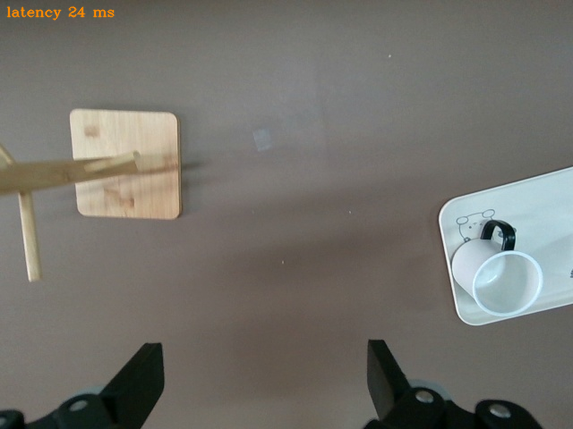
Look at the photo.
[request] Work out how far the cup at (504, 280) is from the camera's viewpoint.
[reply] 21.4 in.
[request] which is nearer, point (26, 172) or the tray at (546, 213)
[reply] Point (26, 172).
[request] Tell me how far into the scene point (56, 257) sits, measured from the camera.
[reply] 22.4 in.
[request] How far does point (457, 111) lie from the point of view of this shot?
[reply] 20.0 in.
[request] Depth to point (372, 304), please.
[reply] 22.4 in.
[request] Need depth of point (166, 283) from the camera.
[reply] 22.5 in.
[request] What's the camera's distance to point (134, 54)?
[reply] 19.8 in.
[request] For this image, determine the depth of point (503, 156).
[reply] 20.4 in.
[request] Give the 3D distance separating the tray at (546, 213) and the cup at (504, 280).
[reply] 4.8 in.
